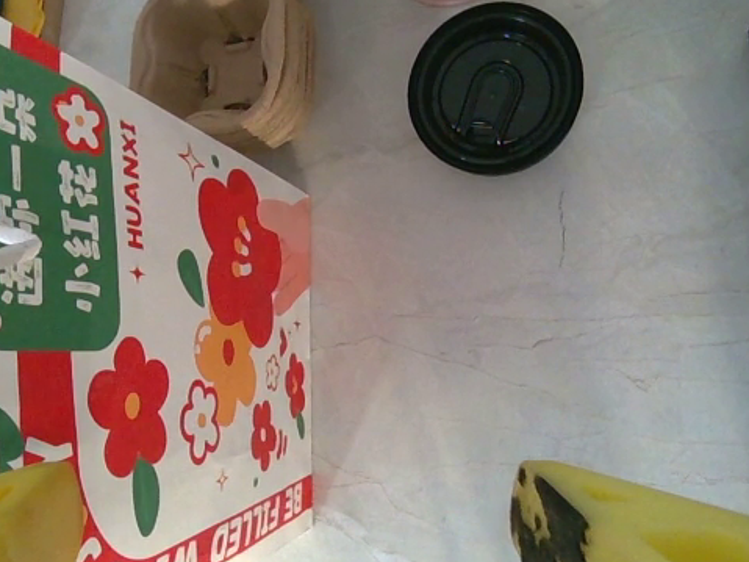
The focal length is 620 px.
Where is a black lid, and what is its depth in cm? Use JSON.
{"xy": [496, 94], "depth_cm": 34.4}
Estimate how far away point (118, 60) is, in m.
0.500
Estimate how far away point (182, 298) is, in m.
0.251
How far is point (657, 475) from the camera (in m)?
0.307
